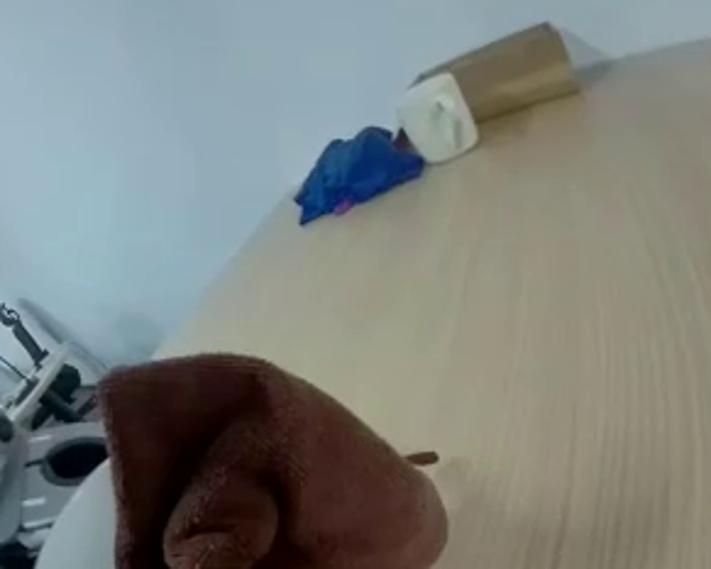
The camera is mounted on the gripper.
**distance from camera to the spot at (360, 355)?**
28.7 centimetres

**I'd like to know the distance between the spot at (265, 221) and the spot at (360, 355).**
56.4 centimetres

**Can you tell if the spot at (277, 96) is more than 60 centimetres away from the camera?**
yes

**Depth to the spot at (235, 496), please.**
7.9 centimetres

